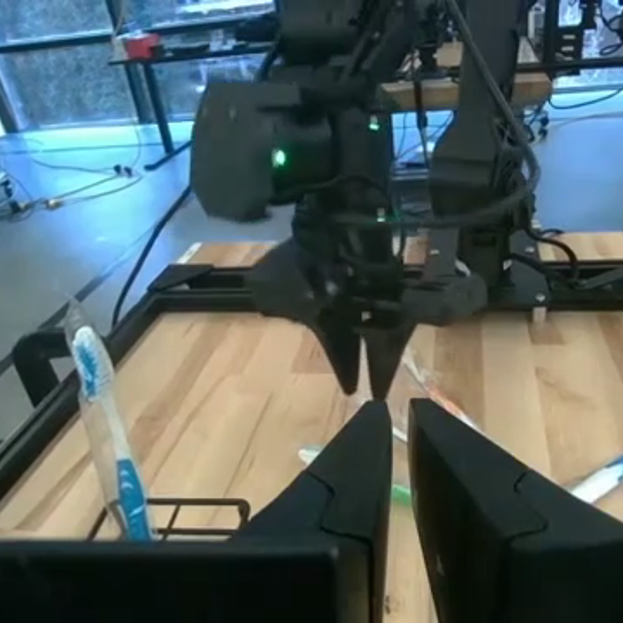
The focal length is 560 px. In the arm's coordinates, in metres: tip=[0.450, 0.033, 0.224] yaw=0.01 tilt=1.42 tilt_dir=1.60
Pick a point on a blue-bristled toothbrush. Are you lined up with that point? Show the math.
Blue-bristled toothbrush: at (89, 348)
Going straight down, the gripper lands: below the image
Gap right in the image ≈ -0.128 m
Gap up in the image ≈ 0.115 m
Image right, in the arm's axes = (cos(yaw), sin(yaw)) = (cos(0.01), sin(0.01)) = (1.000, 0.010)
Image up, in the arm's axes = (-sin(yaw), cos(yaw)) = (-0.010, 1.000)
Move = gap right × image right + gap up × image up = -0.128 × (1.000, 0.010) + 0.115 × (-0.010, 1.000) = (-0.129, 0.114) m
Goal = tip + move = (0.450, 0.033) + (-0.129, 0.114) = (0.321, 0.147) m
Length of the move = √((-0.129)² + 0.114²) = 0.172 m
Lined up (within 0.02 m)? 0.172 ≥ 0.02, so no
